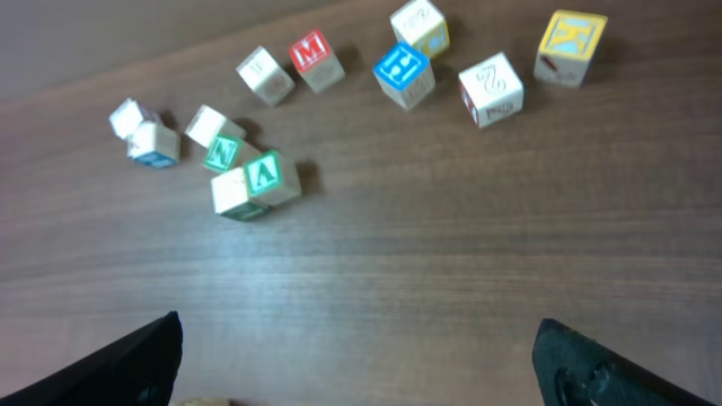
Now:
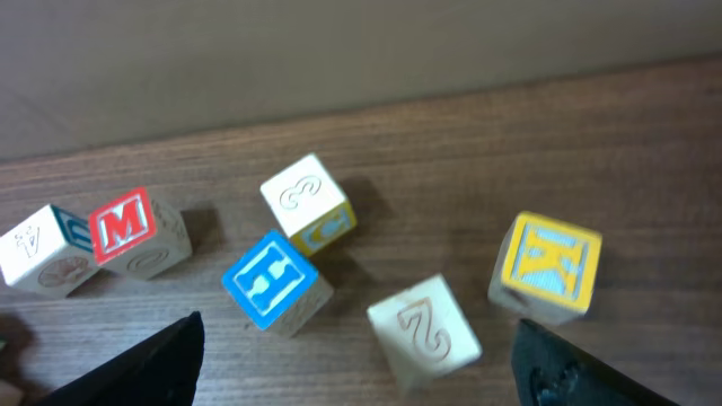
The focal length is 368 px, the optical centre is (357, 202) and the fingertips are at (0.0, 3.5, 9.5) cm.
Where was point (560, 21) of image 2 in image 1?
out of view
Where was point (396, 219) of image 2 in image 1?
[475, 38]
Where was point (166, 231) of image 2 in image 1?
[333, 55]
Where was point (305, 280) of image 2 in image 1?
[421, 64]
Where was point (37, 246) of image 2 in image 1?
[261, 68]
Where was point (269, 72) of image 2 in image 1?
out of view
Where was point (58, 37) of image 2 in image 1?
out of view
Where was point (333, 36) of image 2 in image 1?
out of view
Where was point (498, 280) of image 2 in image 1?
[538, 55]
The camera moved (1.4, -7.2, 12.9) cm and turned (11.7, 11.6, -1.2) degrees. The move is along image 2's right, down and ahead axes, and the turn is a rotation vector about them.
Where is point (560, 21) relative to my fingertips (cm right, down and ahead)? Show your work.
Same point in image 1: out of view, so can't triangulate
Depth by eye ~ 17.9 cm
Right of the camera ~ 10.0 cm
Down from the camera ~ -8.9 cm
Offset = (right, down, depth) - fingertips = (10.0, -8.9, 17.9) - (0.0, 3.5, 9.5) = (10.0, -12.4, 8.4) cm
Between the fingers? no
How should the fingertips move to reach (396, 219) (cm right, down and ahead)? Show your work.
Same point in image 1: (475, 38)
Lens distortion: small
Corrected for the turn = (475, 38) rotated by (-11.7, -11.6, 1.2) degrees = (394, 128)
Disparity in y = 128 - 219 = -91 px
Pixels from centre = 128 - 202 = -74 px
Depth = (focal length * move down - pixels from centre * move ahead) / disparity = (368 * (-7.2) - (-74) * 12.9) / (-91) = (-2649.6 - (-954.6)) / (-91) = -1695 / (-91) = 18.6 cm
Right of the camera = (x - centre x) * depth / focal length = (396 - 357) * 18.6 / 368 = 2.0 cm
Down from the camera = (y - centre y) * depth / focal length = (219 - 202) * 18.6 / 368 = 0.9 cm
Offset = (right, down, depth) - fingertips = (2.0, 0.9, 18.6) - (0.0, 3.5, 9.5) = (2.0, -2.6, 9.1) cm
Between the fingers? no
